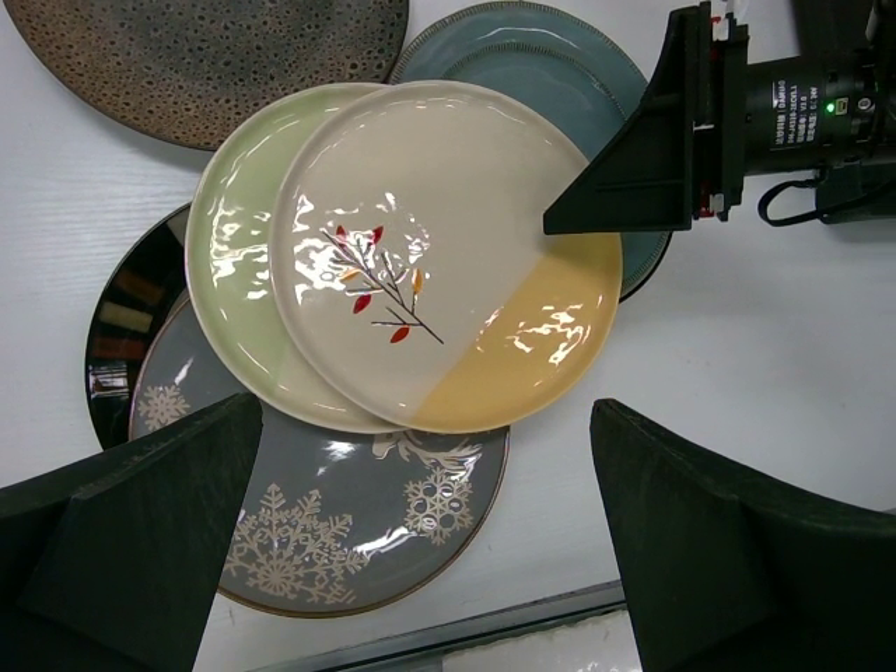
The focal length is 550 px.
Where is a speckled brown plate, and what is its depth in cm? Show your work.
Pixel: (178, 70)
Opposite edges: (53, 74), (388, 74)
Apparent size = 388 − 53 = 335 px
True size ≈ 19.4 cm
Distance = focal length × true size ÷ apparent size = 550 × 19.4 ÷ 335 = 31.9 cm
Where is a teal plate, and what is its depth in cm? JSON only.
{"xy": [529, 52], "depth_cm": 38.8}
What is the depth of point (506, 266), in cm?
33.0
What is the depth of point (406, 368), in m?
0.312
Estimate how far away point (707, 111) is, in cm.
25.0
